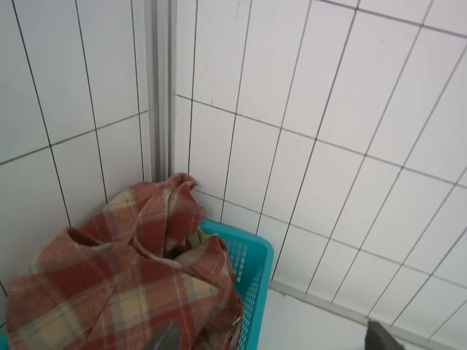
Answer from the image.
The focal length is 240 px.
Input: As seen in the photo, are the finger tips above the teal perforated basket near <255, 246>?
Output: No.
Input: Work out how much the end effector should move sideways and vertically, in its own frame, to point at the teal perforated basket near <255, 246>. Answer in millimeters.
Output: Left 10 millimeters, down 187 millimeters.
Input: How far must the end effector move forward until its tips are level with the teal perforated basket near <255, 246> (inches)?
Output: 11.2 inches.
